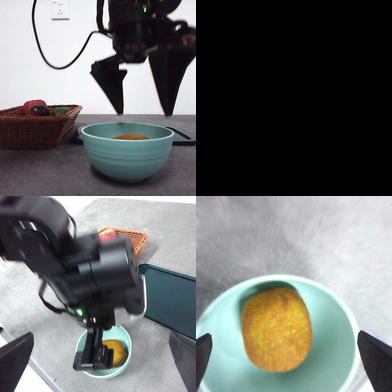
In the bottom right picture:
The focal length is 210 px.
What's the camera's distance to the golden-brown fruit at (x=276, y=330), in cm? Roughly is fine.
Looks like 16cm.
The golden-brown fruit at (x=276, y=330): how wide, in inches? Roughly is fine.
I'd say 2in.
